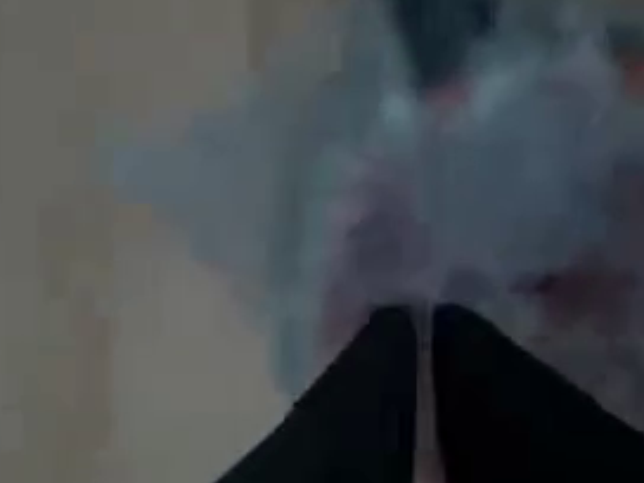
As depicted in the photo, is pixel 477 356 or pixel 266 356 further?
pixel 266 356

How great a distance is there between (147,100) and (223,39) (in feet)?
0.10

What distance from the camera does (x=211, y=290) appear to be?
0.25m

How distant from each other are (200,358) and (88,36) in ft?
0.36

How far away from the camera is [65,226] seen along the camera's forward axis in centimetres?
25.5

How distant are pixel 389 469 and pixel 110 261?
0.21 meters

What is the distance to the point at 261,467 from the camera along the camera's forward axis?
62 mm

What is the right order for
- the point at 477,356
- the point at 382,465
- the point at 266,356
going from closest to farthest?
the point at 382,465
the point at 477,356
the point at 266,356

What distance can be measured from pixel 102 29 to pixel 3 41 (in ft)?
0.12

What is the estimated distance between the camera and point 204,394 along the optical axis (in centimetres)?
25.2

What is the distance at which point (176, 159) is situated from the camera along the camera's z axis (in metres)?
0.24

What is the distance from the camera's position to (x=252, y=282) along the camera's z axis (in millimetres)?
242

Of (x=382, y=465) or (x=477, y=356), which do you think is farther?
(x=477, y=356)

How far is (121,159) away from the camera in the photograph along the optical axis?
247 millimetres

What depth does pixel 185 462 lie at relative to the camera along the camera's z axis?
0.842 ft

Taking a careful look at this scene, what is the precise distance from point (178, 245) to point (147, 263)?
0.01 metres

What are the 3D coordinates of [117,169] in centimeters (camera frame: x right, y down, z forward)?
(-6.6, -2.3, 24.8)

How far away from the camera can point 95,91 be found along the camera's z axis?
246mm

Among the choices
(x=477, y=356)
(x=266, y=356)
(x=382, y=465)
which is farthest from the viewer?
(x=266, y=356)

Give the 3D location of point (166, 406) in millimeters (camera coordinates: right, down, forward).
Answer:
(-50, 53, 255)

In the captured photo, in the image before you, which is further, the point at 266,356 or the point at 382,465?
the point at 266,356

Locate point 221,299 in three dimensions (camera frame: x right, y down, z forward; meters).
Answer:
(-0.032, 0.018, 0.246)

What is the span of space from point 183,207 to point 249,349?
49mm
